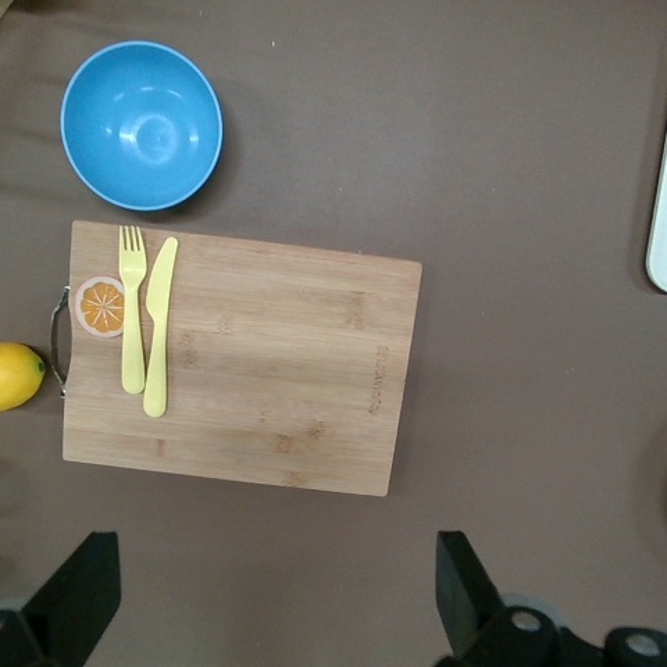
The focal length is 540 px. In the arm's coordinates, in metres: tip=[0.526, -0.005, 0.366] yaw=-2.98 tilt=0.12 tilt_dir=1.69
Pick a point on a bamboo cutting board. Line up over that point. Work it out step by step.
Bamboo cutting board: at (288, 343)
Spot straight below the gripper: (304, 328)
Error right in the picture ≈ -0.015 m
Error up in the picture ≈ -0.014 m
Picture right, in the arm's axes = (cos(yaw), sin(yaw)) = (cos(-2.98), sin(-2.98)) = (-0.987, -0.161)
Picture up, in the arm's axes = (-sin(yaw), cos(yaw)) = (0.161, -0.987)
Move = error right · picture right + error up · picture up = -0.015 · (-0.987, -0.161) + (-0.014) · (0.161, -0.987) = (0.013, 0.016) m
Goal = tip + move = (0.526, -0.005) + (0.013, 0.016) = (0.539, 0.011) m
Length of the move = √(0.013² + 0.016²) = 0.021 m
Already lined up (within 0.02 m)? 0.021 ≥ 0.02, so no
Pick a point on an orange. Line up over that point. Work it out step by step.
Orange: at (100, 295)
Spot straight below the gripper: (304, 328)
Error right in the picture ≈ -0.191 m
Error up in the picture ≈ 0.036 m
Picture right, in the arm's axes = (cos(yaw), sin(yaw)) = (cos(-2.98), sin(-2.98)) = (-0.987, -0.161)
Picture up, in the arm's axes = (-sin(yaw), cos(yaw)) = (0.161, -0.987)
Move = error right · picture right + error up · picture up = -0.191 · (-0.987, -0.161) + 0.036 · (0.161, -0.987) = (0.194, -0.005) m
Goal = tip + move = (0.526, -0.005) + (0.194, -0.005) = (0.720, -0.010) m
Length of the move = √(0.194² + (-0.005)²) = 0.194 m
Already lined up (within 0.02 m)? 0.194 ≥ 0.02, so no
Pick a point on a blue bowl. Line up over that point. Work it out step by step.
Blue bowl: at (139, 107)
Spot straight below the gripper: (304, 328)
Error right in the picture ≈ -0.144 m
Error up in the picture ≈ 0.203 m
Picture right, in the arm's axes = (cos(yaw), sin(yaw)) = (cos(-2.98), sin(-2.98)) = (-0.987, -0.161)
Picture up, in the arm's axes = (-sin(yaw), cos(yaw)) = (0.161, -0.987)
Move = error right · picture right + error up · picture up = -0.144 · (-0.987, -0.161) + 0.203 · (0.161, -0.987) = (0.175, -0.177) m
Goal = tip + move = (0.526, -0.005) + (0.175, -0.177) = (0.701, -0.182) m
Length of the move = √(0.175² + (-0.177)²) = 0.249 m
Already lined up (within 0.02 m)? 0.249 ≥ 0.02, so no
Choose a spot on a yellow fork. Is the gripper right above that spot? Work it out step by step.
Yellow fork: at (134, 264)
Spot straight below the gripper: (304, 328)
Error right in the picture ≈ -0.157 m
Error up in the picture ≈ 0.064 m
Picture right, in the arm's axes = (cos(yaw), sin(yaw)) = (cos(-2.98), sin(-2.98)) = (-0.987, -0.161)
Picture up, in the arm's axes = (-sin(yaw), cos(yaw)) = (0.161, -0.987)
Move = error right · picture right + error up · picture up = -0.157 · (-0.987, -0.161) + 0.064 · (0.161, -0.987) = (0.165, -0.038) m
Goal = tip + move = (0.526, -0.005) + (0.165, -0.038) = (0.691, -0.043) m
Length of the move = √(0.165² + (-0.038)²) = 0.169 m
Lined up (within 0.02 m)? 0.169 ≥ 0.02, so no
